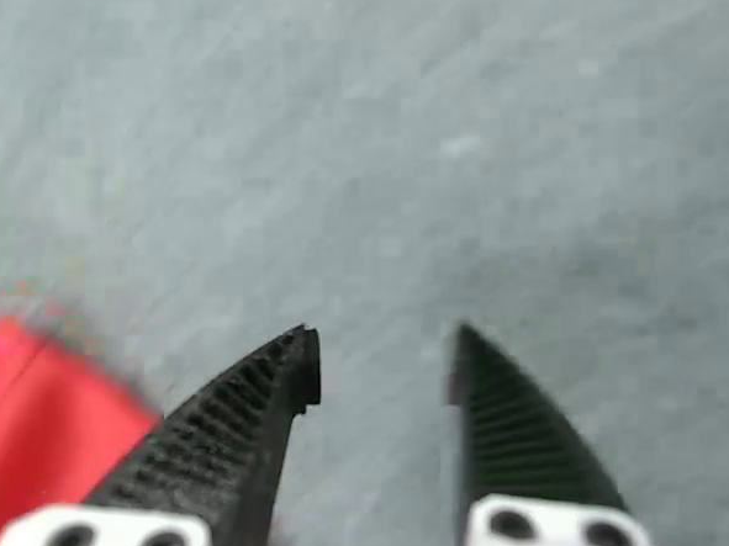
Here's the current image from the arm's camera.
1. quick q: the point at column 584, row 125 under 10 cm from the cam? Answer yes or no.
no
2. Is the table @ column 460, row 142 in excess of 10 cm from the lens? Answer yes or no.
yes
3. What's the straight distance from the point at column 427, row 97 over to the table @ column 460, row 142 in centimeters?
I'd say 1.9 cm.
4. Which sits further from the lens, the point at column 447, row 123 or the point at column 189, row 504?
The point at column 447, row 123 sits farther back.
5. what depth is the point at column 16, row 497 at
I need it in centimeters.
Around 18.5 cm.
